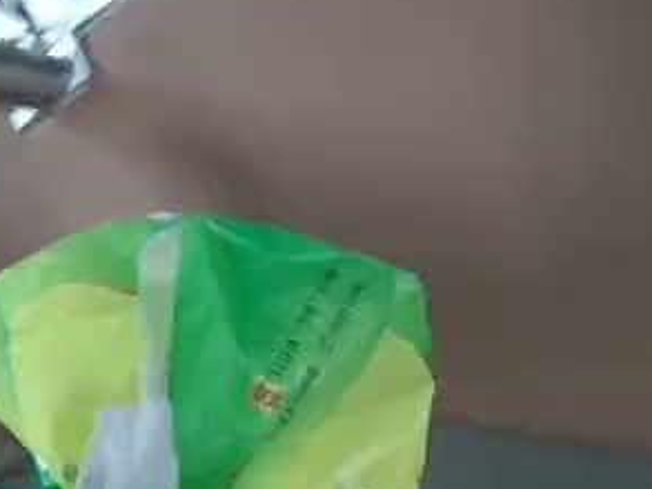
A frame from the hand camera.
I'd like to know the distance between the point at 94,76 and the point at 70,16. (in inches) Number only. 2.1
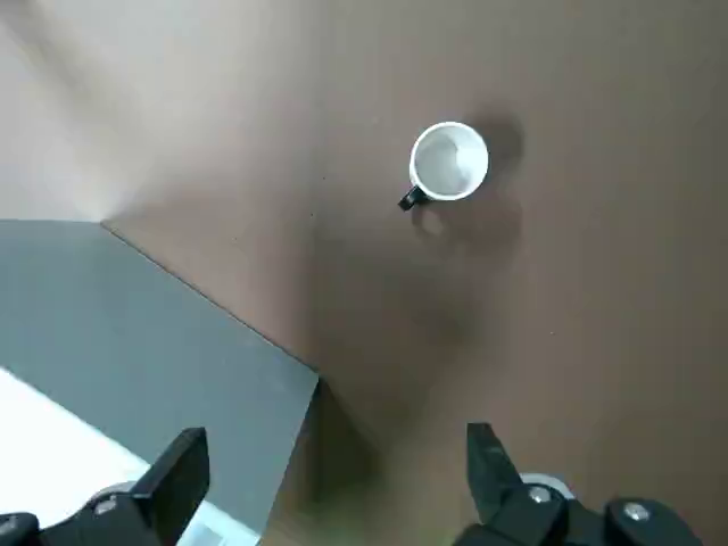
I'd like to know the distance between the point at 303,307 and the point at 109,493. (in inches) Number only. 21.3
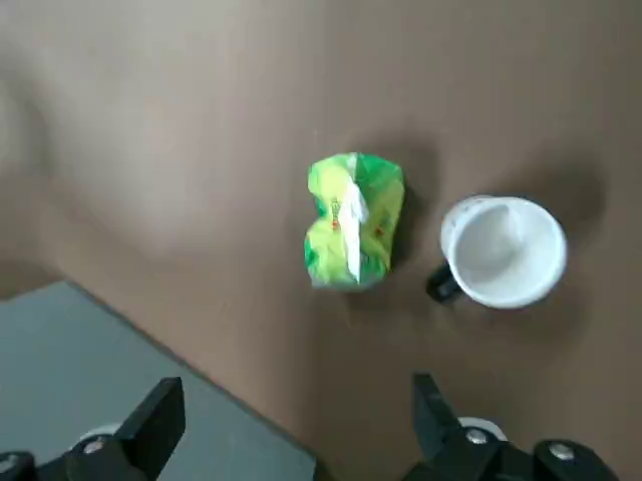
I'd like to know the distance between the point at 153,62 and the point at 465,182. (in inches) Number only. 14.5
